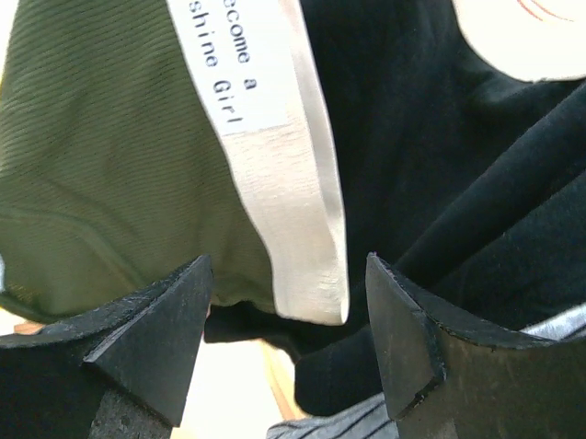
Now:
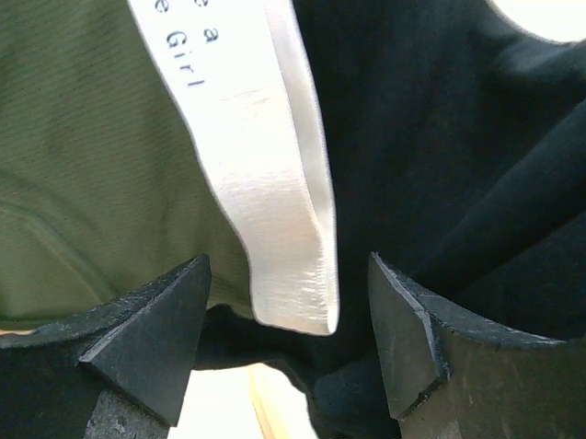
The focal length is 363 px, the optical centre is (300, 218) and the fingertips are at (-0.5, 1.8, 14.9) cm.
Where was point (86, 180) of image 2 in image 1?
[133, 195]
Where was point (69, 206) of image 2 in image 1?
[117, 217]
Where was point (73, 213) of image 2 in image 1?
[119, 223]
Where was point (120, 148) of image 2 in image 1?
[166, 169]
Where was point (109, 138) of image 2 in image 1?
[158, 161]
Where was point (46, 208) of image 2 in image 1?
[98, 219]
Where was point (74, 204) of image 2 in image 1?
[122, 215]
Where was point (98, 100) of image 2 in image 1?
[151, 131]
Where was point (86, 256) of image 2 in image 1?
[128, 259]
